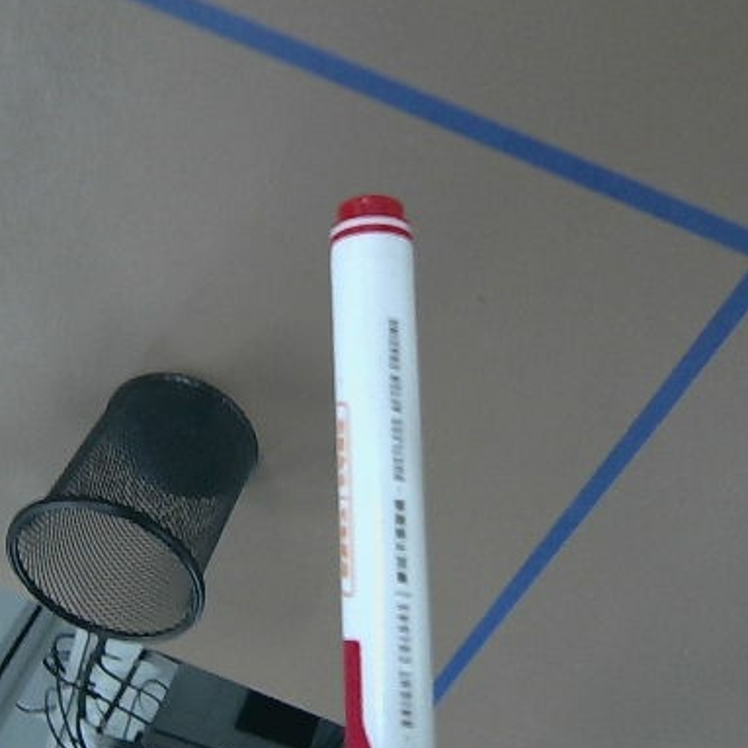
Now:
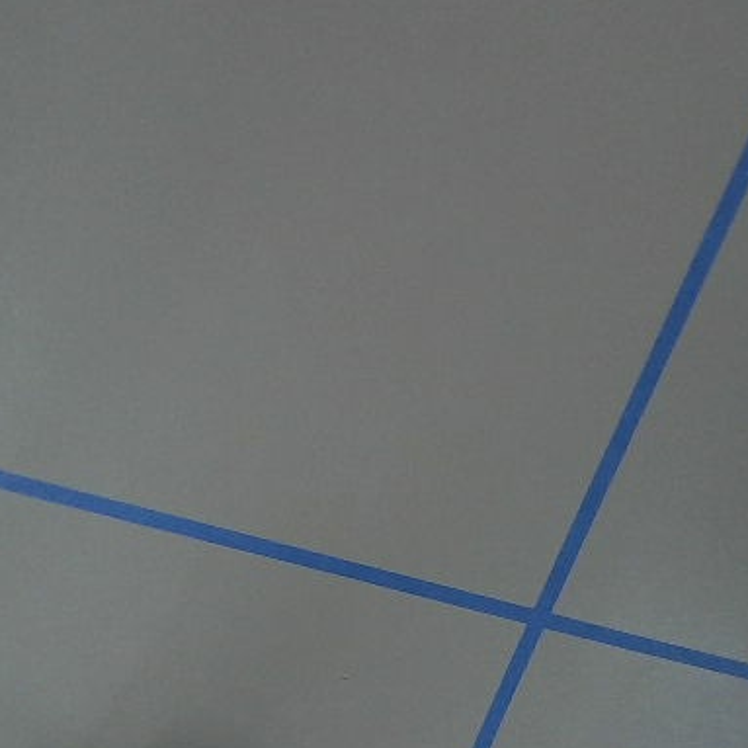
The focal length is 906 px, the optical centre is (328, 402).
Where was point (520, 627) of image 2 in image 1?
[746, 262]
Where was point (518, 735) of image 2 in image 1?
[703, 412]
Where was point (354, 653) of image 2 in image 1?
[503, 266]
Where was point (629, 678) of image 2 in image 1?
out of view
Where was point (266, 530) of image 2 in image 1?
[406, 64]
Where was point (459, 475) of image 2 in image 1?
[714, 1]
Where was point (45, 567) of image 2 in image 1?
[113, 87]
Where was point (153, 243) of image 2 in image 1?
out of view
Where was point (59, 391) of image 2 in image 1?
out of view
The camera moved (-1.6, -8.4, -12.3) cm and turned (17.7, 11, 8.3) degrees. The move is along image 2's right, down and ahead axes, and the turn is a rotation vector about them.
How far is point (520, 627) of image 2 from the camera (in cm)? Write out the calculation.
Same point in image 1: (746, 262)
Lens distortion: small
With the camera's turn undone = (746, 262) rotated by (-17.7, -11, -8.3) degrees = (544, 501)
Disparity in y = 501 - 627 = -126 px
Pixels from centre = 501 - 402 = 99 px
Depth = (focal length * move down - pixels from centre * move ahead) / disparity = (906 * (-8.4) - 99 * (-12.3)) / (-126) = (-7610.4 - (-1217.7)) / (-126) = -6392.7 / (-126) = 50.7 cm
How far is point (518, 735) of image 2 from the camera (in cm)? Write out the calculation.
Same point in image 1: (703, 412)
Lens distortion: small
With the camera's turn undone = (703, 412) rotated by (-17.7, -11, -8.3) degrees = (541, 650)
Disparity in y = 650 - 735 = -85 px
Pixels from centre = 650 - 402 = 248 px
Depth = (focal length * move down - pixels from centre * move ahead) / disparity = (906 * (-8.4) - 248 * (-12.3)) / (-85) = (-7610.4 - (-3050.4)) / (-85) = -4560 / (-85) = 53.6 cm
